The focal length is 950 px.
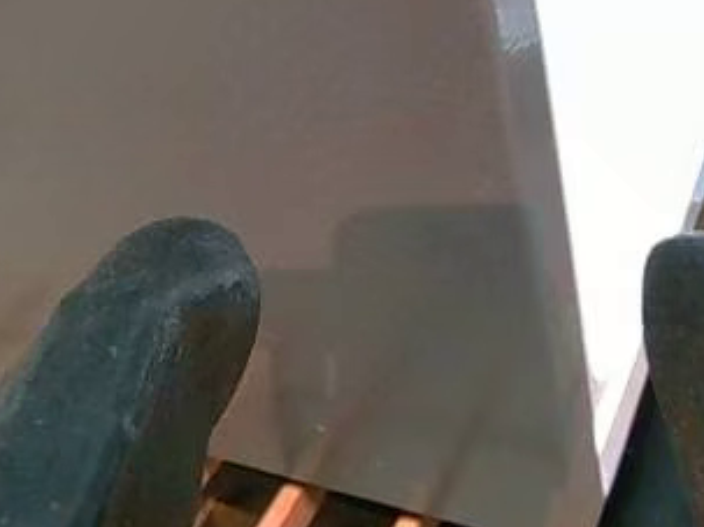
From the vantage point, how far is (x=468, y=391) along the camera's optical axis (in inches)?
9.12

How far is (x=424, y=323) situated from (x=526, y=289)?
0.105 ft

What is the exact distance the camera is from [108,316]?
75mm

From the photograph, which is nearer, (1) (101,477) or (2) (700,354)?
(1) (101,477)

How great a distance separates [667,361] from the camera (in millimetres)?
97

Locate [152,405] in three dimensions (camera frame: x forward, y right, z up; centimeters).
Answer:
(6.8, -1.4, -1.0)

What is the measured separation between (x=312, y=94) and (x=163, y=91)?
0.131ft

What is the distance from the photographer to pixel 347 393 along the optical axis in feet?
0.848

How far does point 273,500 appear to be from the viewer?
316 mm

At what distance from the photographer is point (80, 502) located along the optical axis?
0.197 feet

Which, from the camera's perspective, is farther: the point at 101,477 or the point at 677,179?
the point at 677,179

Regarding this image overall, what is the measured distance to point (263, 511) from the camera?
321mm

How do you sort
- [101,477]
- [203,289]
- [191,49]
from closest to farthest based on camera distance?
[101,477] → [203,289] → [191,49]

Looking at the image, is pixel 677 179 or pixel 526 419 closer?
pixel 526 419

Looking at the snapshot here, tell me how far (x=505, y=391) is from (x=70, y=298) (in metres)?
0.159

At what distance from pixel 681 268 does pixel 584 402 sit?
12.4cm

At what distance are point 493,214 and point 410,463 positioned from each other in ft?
0.336

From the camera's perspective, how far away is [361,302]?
0.228 meters

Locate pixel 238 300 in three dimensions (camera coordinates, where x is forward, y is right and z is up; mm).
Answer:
(94, -11, -4)

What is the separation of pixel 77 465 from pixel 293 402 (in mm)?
215

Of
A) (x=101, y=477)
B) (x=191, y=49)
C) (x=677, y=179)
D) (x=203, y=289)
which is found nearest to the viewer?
(x=101, y=477)

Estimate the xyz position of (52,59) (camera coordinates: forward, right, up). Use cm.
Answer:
(22.0, -7.1, 4.8)

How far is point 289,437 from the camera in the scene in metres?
0.289
